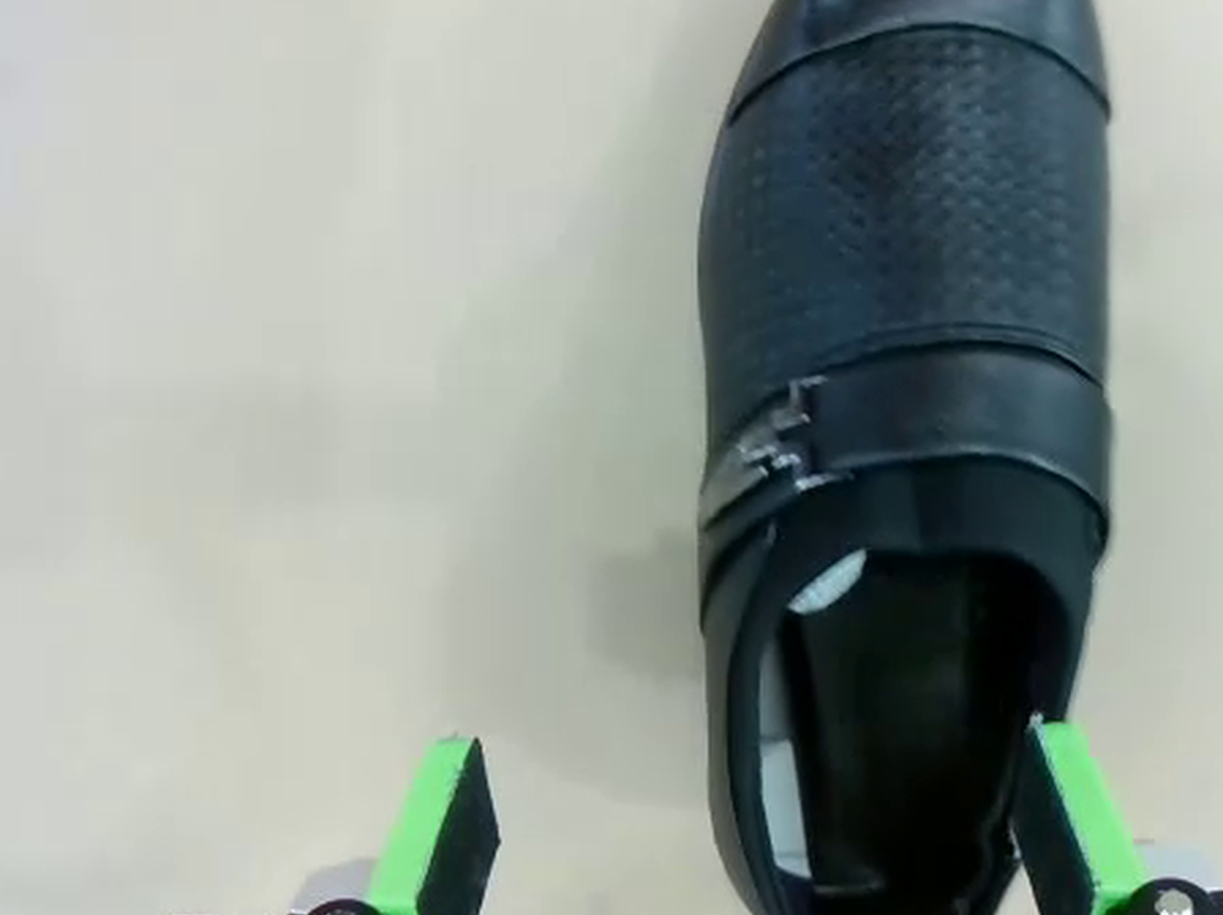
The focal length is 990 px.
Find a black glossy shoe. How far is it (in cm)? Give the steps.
Pixel: (908, 194)
Edges: (709, 415), (1107, 415)
Size in the image = 1107 − 709 = 398 px
True size ≈ 7.8 cm
Distance = focal length × true size / size in the image = 990 × 7.8 / 398 = 19.4 cm
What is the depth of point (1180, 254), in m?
0.24
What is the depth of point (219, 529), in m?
0.26
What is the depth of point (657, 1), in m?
0.23
